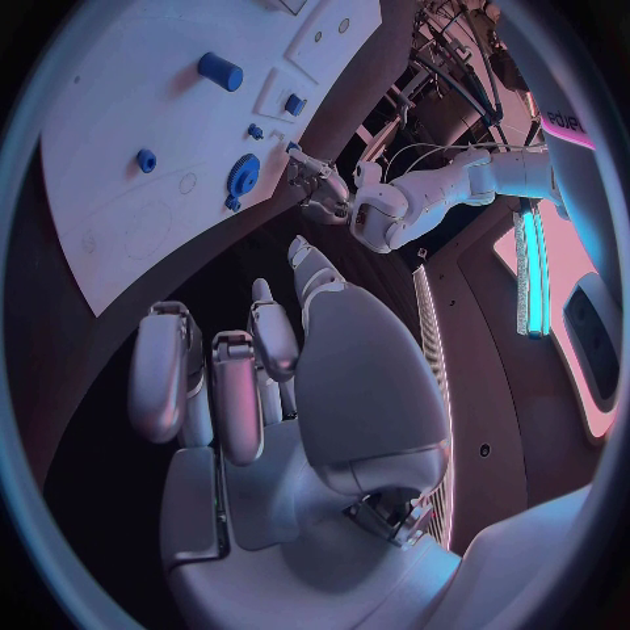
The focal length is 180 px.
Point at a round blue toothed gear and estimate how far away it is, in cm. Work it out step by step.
Position in the image: (243, 176)
Edge pixels: (228, 206), (254, 155)
Size in the image = √((254 − 228)² + (206 − 155)²) = 57 px
True size ≈ 7.5 cm
Depth = focal length × true size ÷ size in the image = 180 × 7.5 ÷ 57 = 23.7 cm
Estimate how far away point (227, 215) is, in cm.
27.7
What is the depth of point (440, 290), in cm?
183.9
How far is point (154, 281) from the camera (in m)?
0.20
